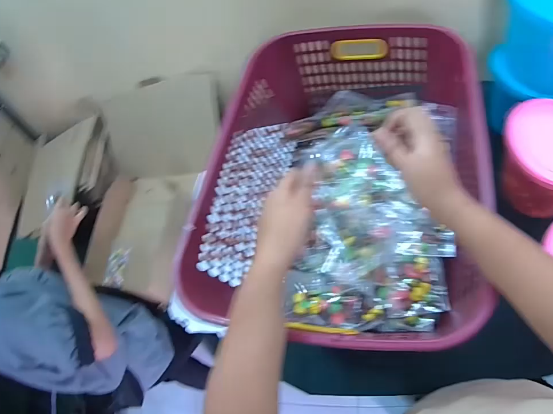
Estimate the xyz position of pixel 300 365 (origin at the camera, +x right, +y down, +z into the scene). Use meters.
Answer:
(0.031, 0.316, 0.653)

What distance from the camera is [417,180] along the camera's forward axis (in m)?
0.326

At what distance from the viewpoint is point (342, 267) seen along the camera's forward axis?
597mm

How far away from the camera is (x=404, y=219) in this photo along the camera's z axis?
578 millimetres

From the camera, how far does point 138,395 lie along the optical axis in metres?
0.731

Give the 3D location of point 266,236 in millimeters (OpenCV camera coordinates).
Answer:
(-11, 32, 384)

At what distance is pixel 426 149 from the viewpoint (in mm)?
331

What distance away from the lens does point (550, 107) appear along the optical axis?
483 mm

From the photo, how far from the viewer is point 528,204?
1.958 feet

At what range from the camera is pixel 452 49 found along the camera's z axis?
50.6 centimetres

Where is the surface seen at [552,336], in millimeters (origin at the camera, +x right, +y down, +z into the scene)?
(265, 140, 254)

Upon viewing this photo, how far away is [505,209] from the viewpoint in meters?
0.653
